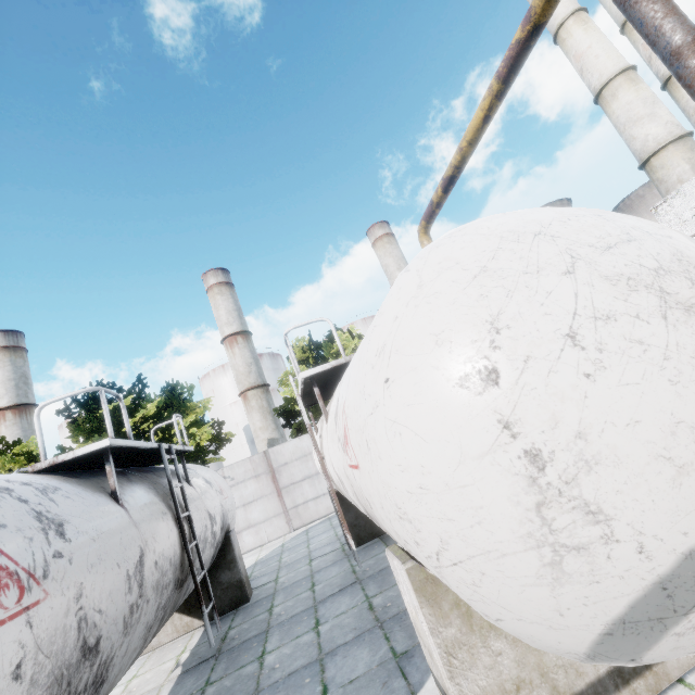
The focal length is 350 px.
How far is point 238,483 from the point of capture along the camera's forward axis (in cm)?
1580

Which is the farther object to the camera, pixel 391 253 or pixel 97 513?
pixel 391 253

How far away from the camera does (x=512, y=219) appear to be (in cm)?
240

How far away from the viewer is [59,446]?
17703 mm

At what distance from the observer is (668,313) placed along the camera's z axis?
1.67m

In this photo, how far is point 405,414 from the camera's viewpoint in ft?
6.69

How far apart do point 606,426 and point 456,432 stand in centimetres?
66

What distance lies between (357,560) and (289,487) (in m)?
10.4

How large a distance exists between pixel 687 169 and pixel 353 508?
29.1 metres

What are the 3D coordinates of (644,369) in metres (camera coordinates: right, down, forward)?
(1.36, 0.10, 1.59)

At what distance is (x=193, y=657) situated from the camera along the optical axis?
7.03 meters

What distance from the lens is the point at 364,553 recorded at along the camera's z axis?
9.00 m

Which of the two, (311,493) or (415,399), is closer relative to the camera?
(415,399)

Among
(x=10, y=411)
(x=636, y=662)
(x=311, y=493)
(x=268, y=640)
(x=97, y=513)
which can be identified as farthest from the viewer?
(x=10, y=411)

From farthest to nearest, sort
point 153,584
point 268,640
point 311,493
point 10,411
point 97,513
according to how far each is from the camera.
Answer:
point 10,411
point 311,493
point 268,640
point 153,584
point 97,513

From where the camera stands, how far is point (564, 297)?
1793mm

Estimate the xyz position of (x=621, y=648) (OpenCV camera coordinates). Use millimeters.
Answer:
(1416, 1556, 1794)

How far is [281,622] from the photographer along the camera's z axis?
6992mm

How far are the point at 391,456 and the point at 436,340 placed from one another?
2.46 ft

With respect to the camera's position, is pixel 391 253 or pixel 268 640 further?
pixel 391 253

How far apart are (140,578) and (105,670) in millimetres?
883

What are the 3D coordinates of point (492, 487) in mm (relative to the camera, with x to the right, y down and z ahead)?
(724, 697, 1735)

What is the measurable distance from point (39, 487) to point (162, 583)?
89.1 inches
